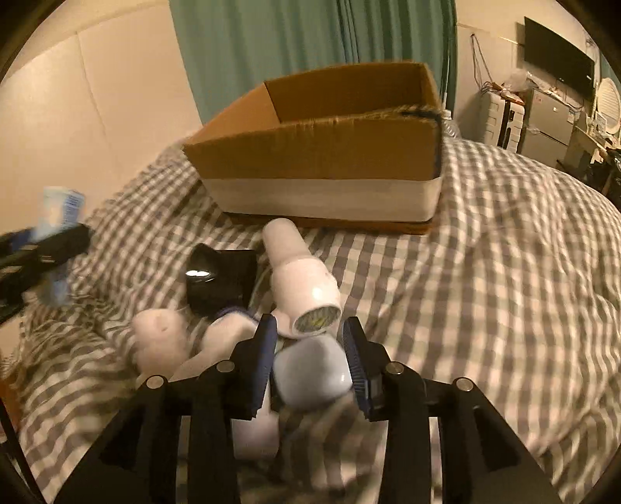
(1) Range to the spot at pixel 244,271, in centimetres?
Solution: 18.0 cm.
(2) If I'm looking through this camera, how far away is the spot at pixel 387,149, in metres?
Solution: 0.131 m.
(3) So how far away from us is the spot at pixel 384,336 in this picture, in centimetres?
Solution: 14.4 cm.
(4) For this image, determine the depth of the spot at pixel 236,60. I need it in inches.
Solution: 29.0 in.
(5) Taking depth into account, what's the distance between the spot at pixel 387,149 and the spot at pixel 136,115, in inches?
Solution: 28.5 in.
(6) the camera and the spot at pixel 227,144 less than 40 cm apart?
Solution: Yes.
